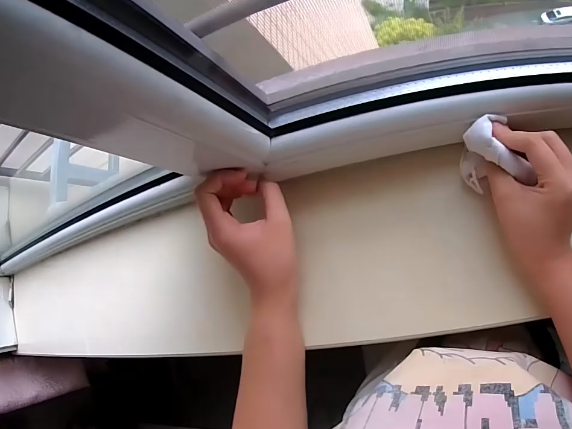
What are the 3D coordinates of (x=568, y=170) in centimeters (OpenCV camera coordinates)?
(20.1, -4.0, 21.3)

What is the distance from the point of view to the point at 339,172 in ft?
1.283

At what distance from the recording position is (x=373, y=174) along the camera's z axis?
37.4 centimetres

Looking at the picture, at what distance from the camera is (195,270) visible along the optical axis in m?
0.446

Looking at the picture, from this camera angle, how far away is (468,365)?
25.5 cm

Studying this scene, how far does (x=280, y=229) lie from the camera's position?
13.02 inches

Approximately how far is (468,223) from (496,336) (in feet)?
0.508

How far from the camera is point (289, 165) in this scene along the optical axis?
33.8 centimetres

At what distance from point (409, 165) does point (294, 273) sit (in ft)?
0.524

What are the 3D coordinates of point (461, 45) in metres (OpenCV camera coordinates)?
(0.137, -0.150, 0.268)

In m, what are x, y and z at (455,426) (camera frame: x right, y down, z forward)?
(0.101, 0.135, 0.189)

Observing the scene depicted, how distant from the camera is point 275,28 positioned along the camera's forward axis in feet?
8.305

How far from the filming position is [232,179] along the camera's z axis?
0.334 meters

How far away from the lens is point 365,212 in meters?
0.372
